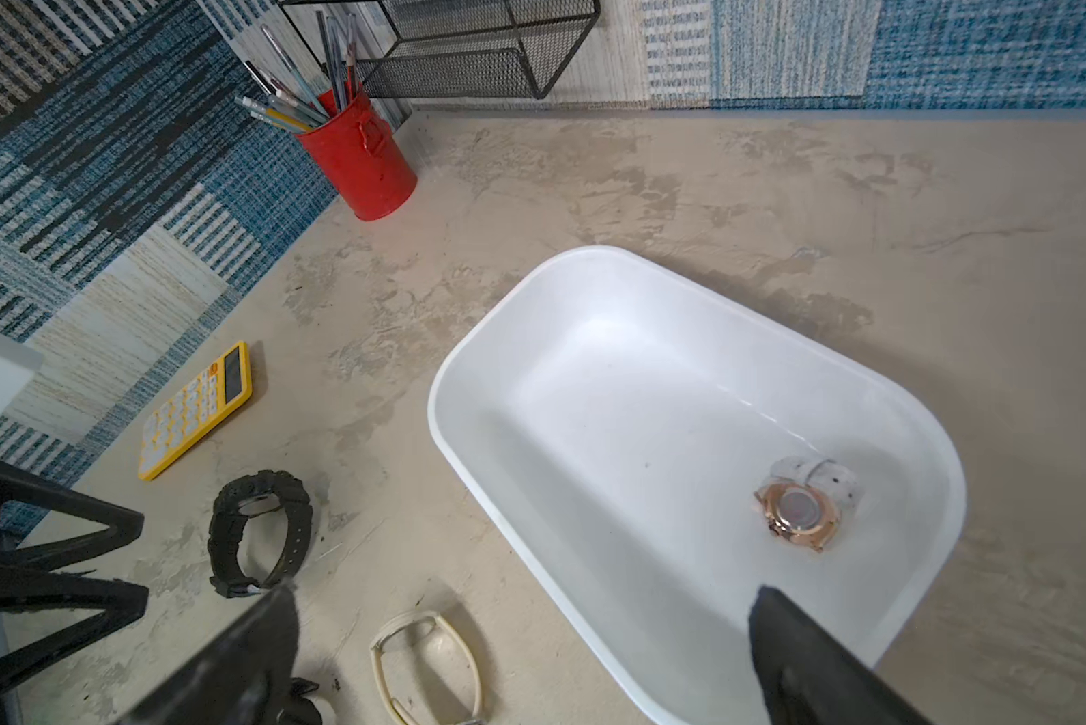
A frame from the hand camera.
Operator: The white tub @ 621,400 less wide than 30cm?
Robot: Yes
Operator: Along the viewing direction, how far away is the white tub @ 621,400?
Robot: Approx. 0.318m
